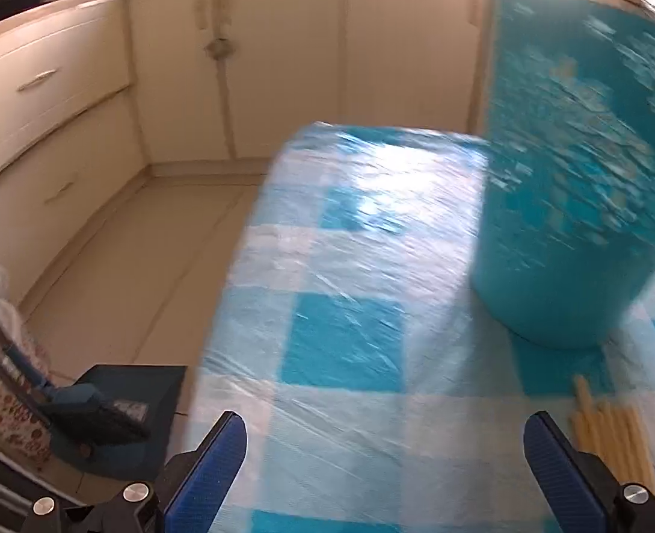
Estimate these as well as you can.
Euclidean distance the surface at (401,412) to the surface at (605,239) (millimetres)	108
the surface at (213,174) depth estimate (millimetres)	1241
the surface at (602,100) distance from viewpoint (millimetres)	83
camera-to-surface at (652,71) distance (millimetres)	65
